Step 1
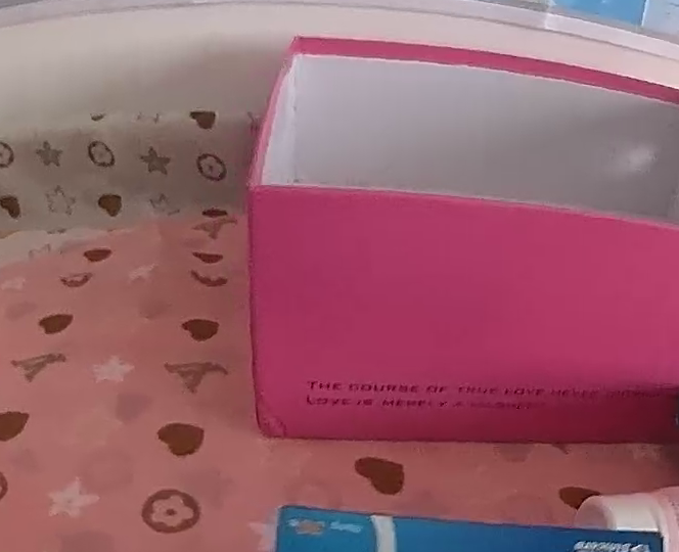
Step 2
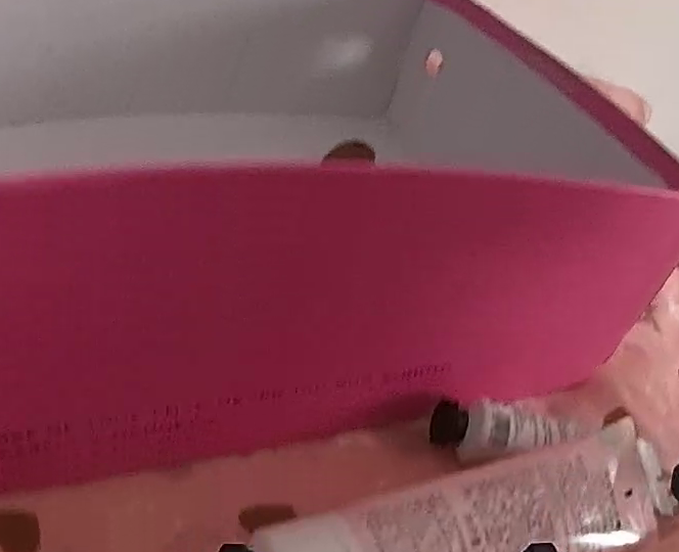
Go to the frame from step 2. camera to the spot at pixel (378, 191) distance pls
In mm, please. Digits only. 146
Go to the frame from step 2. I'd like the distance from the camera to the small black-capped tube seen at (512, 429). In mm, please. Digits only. 204
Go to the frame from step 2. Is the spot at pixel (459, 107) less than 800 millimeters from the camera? Yep.
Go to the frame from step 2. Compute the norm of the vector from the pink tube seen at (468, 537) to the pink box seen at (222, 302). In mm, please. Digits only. 90
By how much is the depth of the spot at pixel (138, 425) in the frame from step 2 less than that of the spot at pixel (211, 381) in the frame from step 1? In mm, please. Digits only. 101
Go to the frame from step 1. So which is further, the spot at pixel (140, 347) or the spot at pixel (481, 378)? spot at pixel (140, 347)
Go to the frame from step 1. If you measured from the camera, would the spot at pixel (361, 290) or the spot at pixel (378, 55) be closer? spot at pixel (361, 290)
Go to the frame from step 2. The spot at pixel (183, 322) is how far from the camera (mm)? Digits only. 150
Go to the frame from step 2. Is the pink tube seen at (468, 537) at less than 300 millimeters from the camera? Yep.
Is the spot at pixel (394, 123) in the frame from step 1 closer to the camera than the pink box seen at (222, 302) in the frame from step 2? Nope.
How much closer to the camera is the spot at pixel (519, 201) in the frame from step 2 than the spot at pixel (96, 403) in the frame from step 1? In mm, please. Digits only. 88
